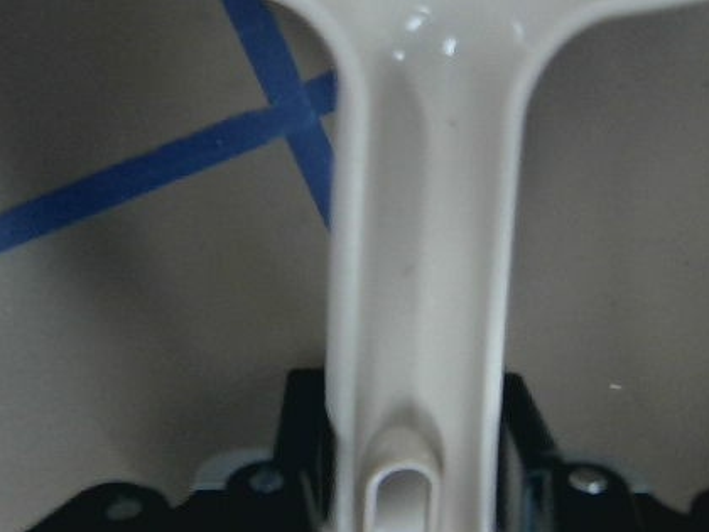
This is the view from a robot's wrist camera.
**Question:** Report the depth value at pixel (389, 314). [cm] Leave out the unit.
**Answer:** 14.0

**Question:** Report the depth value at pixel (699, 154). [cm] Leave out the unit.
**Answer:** 20.4

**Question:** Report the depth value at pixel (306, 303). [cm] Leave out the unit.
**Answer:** 20.9

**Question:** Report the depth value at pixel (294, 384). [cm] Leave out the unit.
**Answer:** 13.8

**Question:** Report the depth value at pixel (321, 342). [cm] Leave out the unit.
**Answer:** 21.4

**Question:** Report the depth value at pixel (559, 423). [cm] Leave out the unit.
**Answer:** 23.3

